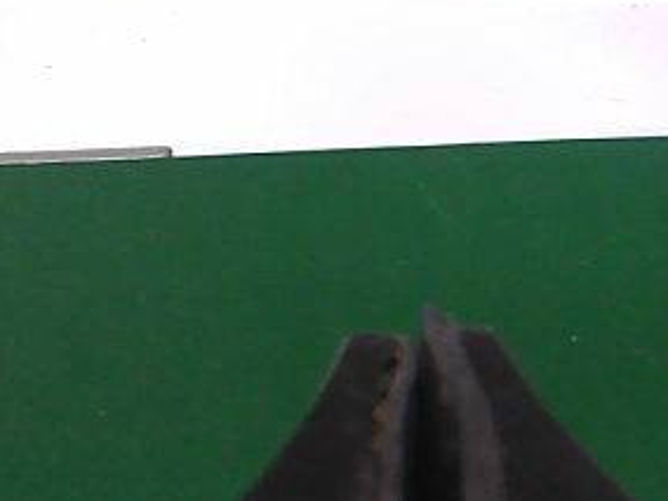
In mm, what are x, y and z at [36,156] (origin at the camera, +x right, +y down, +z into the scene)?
(-95, -31, 378)

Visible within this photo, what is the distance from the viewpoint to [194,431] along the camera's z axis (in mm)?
314

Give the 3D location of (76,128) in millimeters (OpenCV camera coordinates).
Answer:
(-106, -51, 484)

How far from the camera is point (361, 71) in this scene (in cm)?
51.0

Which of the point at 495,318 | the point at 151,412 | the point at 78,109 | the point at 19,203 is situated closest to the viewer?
the point at 151,412

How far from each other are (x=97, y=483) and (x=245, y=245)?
0.279 ft

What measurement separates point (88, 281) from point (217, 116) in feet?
0.522

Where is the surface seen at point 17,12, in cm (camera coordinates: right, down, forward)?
(-14.4, -10.9, 53.2)

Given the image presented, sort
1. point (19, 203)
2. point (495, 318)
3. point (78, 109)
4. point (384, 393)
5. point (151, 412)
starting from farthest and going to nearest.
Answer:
point (78, 109), point (19, 203), point (495, 318), point (151, 412), point (384, 393)

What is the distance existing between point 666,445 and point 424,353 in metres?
0.211

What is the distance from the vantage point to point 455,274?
0.349 metres

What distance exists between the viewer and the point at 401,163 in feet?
1.242

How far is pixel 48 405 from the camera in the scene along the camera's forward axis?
1.048 ft

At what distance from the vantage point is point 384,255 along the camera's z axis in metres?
0.353

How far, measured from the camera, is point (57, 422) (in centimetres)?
31.6

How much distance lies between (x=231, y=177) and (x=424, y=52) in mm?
176

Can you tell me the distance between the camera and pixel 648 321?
33.7 cm

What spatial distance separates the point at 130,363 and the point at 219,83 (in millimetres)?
204

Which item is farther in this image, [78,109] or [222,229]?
[78,109]

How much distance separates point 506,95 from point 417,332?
38.9 centimetres

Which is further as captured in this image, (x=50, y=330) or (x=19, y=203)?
(x=19, y=203)

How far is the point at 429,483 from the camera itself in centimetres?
11.4

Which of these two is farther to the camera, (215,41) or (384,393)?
(215,41)
